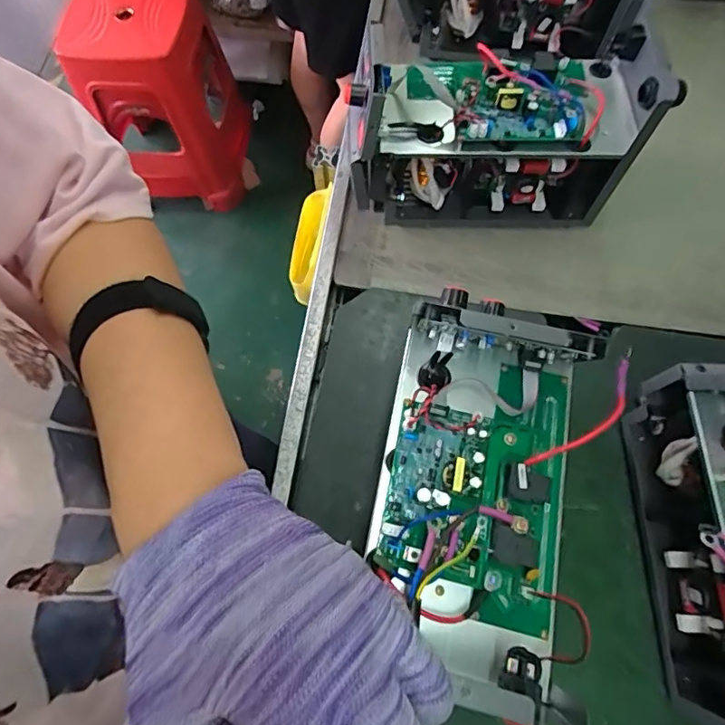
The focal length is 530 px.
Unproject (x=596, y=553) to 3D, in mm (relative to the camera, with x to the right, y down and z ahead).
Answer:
(250, 202, 610)

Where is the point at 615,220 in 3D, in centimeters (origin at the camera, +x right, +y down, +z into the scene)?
(32.9, -18.9, 70.0)

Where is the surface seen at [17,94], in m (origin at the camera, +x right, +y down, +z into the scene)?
(-0.173, -0.135, 0.246)

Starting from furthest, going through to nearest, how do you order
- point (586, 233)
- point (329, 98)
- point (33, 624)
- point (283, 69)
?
point (283, 69) > point (329, 98) > point (586, 233) > point (33, 624)

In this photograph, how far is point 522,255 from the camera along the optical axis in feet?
2.343

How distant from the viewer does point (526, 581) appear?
428mm

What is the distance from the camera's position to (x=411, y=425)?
44.3 cm

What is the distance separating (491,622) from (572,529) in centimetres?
22.5

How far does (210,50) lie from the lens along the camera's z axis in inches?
52.57

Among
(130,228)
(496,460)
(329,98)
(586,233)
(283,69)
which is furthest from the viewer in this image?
(283,69)

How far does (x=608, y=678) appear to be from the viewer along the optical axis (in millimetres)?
571

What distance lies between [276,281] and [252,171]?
1.260 feet

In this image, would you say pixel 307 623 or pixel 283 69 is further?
pixel 283 69

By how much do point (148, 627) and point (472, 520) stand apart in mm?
294

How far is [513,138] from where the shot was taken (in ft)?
1.880

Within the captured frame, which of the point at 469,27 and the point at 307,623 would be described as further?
the point at 469,27

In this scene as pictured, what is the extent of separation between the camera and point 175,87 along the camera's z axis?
1.257m

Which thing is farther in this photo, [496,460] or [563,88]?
[563,88]

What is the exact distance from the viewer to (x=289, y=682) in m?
0.159

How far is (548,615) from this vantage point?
430 millimetres

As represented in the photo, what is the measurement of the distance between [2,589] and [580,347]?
1.299 ft

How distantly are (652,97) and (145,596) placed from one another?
62.5 centimetres

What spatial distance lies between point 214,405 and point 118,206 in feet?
0.441
